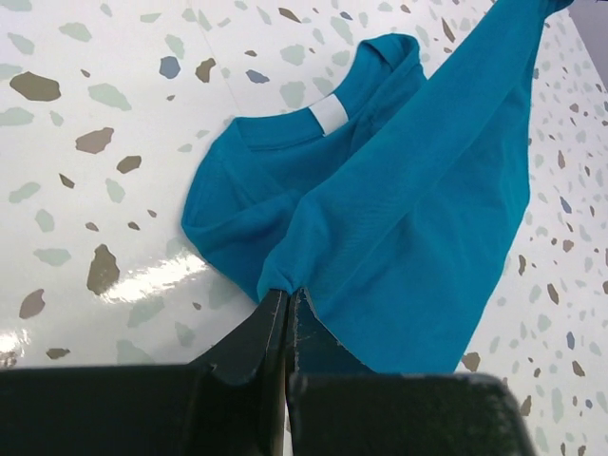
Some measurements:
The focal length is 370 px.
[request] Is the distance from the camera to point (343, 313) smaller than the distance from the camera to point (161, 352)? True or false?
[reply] false
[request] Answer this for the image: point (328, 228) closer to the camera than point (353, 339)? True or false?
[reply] true
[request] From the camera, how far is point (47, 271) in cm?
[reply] 17.7
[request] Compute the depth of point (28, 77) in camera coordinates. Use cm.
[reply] 19.0
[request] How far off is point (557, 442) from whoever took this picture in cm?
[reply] 30.5
